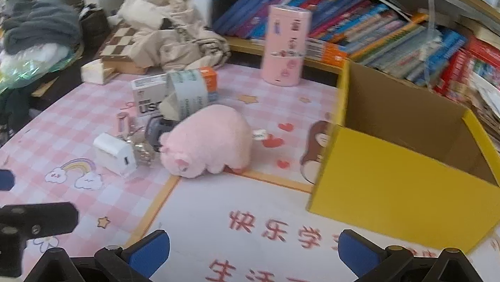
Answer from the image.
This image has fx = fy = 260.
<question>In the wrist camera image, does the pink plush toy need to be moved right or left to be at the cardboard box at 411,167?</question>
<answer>right</answer>
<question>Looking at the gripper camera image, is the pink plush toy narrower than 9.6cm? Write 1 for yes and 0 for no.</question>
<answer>1</answer>
